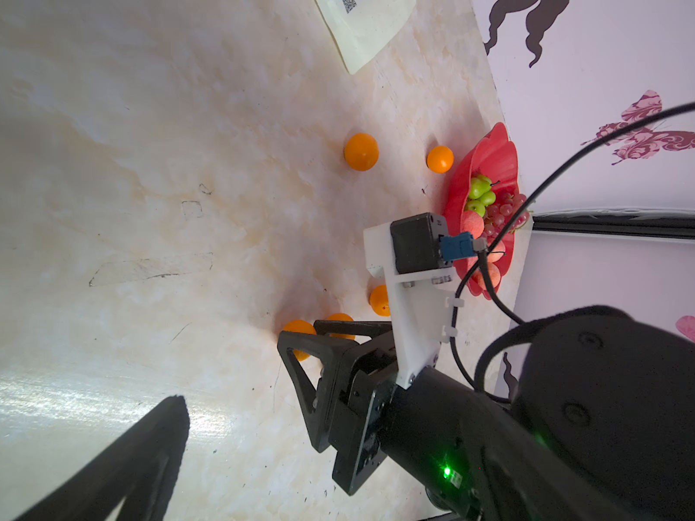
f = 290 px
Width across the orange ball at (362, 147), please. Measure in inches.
1.3 in

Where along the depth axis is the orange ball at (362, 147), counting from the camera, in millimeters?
268 mm

